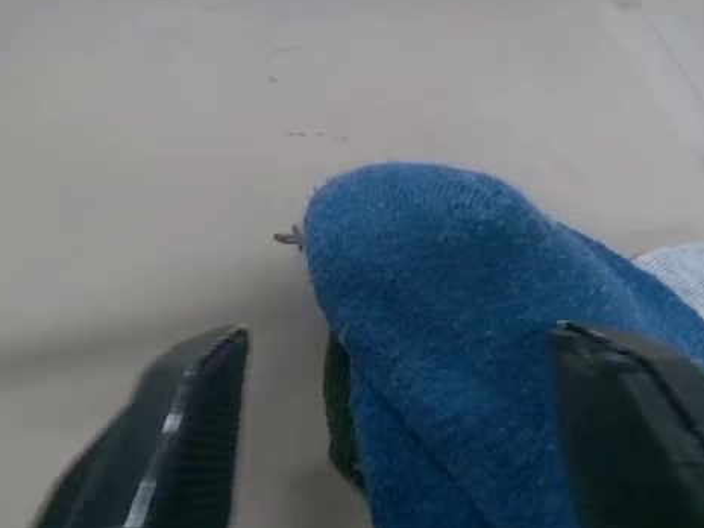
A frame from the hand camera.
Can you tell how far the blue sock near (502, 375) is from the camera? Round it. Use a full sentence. The blue sock near (502, 375) sits 11 centimetres from the camera.
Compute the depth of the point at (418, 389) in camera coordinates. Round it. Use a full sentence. By my estimate, the point at (418, 389) is 11 centimetres from the camera.
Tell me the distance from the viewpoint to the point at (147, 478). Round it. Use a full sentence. The distance between the lens and the point at (147, 478) is 6 centimetres.
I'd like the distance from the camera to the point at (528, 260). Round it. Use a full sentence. Along the camera's viewing axis, the point at (528, 260) is 12 centimetres out.
